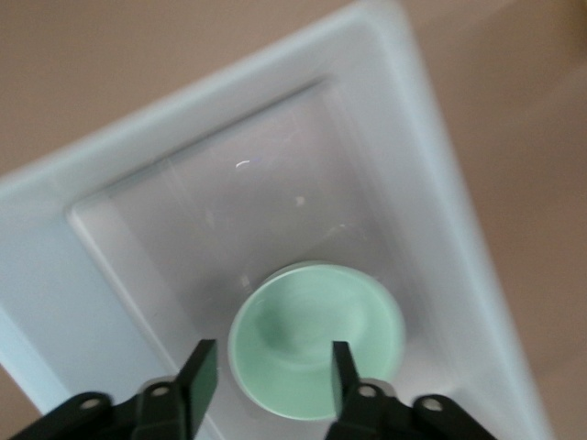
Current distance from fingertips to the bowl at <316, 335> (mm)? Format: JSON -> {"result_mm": 138}
